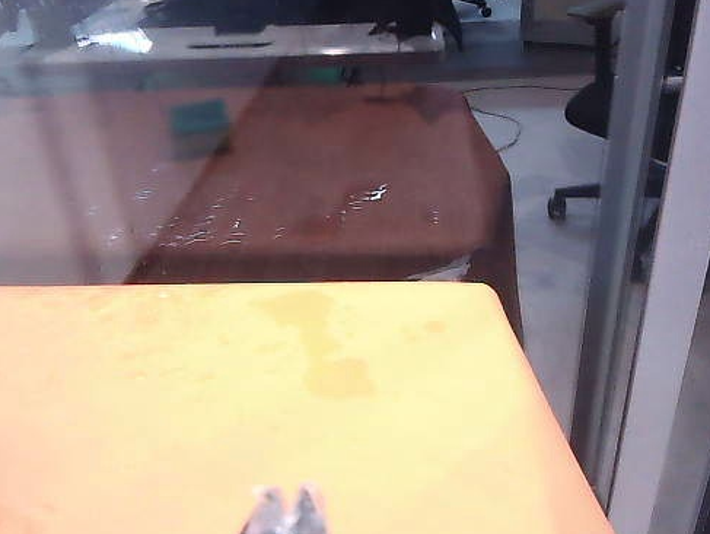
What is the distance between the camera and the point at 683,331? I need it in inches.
Roughly 18.3 in
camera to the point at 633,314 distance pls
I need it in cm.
Roughly 59.1 cm
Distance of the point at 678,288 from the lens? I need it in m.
Roughly 0.448 m
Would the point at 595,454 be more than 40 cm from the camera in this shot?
Yes
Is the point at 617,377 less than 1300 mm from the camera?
Yes
